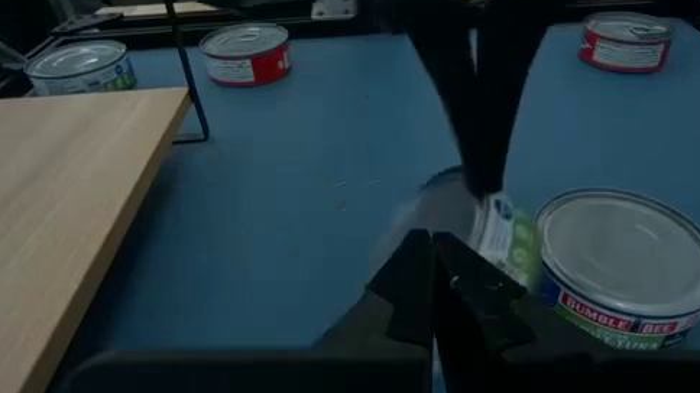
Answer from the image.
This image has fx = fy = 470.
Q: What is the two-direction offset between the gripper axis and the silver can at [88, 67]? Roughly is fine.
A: Move 11 inches to the left and 0 inches up.
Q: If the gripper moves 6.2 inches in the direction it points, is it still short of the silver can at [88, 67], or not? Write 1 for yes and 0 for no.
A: 1
